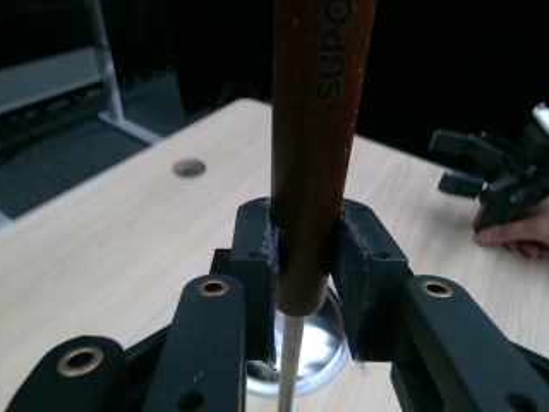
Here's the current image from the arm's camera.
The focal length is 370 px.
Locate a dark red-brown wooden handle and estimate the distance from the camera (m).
<318, 129>, 0.077 m
